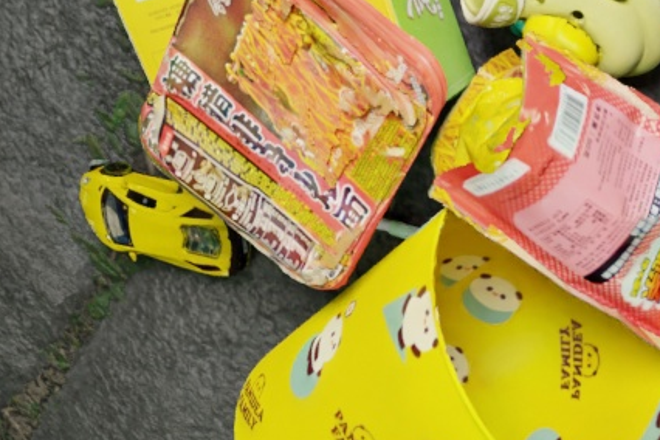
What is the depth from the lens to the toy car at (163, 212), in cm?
107.4
